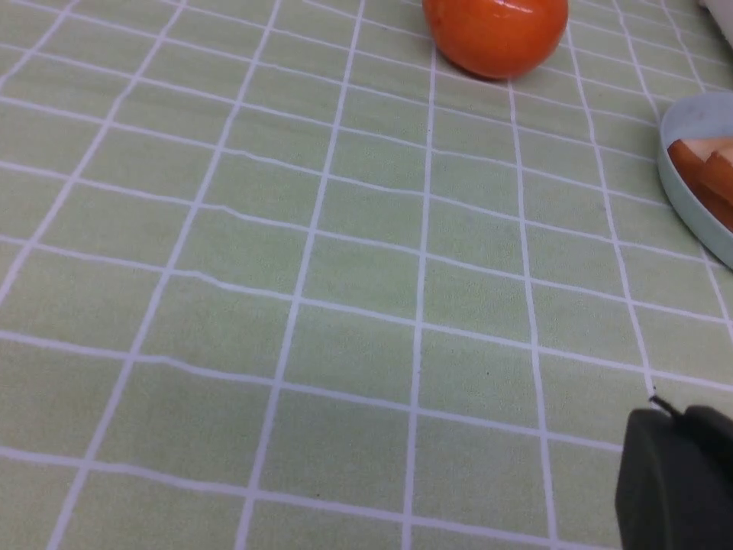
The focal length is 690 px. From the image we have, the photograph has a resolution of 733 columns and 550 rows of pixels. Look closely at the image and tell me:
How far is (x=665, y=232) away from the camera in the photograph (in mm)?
317

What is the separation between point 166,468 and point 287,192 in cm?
12.4

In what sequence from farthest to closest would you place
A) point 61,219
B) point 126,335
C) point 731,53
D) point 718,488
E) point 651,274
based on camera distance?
1. point 731,53
2. point 651,274
3. point 61,219
4. point 126,335
5. point 718,488

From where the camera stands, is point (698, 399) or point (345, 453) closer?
point (345, 453)

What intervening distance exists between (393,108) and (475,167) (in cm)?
5.1

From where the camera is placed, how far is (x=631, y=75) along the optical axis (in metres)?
0.428

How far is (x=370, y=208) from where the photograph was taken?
11.05 inches

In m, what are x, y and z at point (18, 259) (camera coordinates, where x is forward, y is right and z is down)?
(0.223, -0.108, -0.005)

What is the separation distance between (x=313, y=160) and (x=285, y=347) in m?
0.101

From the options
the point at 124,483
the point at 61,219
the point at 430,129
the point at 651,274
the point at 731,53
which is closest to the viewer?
the point at 124,483

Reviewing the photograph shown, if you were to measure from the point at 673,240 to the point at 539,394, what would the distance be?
0.427 ft

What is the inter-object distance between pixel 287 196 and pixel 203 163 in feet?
0.116

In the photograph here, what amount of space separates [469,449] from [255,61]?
217 mm

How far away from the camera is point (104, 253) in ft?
0.762

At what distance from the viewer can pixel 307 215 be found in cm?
26.9

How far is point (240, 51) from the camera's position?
33.9 centimetres

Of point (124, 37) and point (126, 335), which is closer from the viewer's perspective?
point (126, 335)

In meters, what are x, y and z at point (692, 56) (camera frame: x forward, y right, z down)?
(0.473, 0.227, -0.153)

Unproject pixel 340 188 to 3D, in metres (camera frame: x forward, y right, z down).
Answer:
(0.285, -0.011, -0.036)

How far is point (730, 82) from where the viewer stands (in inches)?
17.96

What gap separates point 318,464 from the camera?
0.196m

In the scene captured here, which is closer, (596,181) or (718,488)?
(718,488)

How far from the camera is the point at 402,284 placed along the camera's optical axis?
254mm
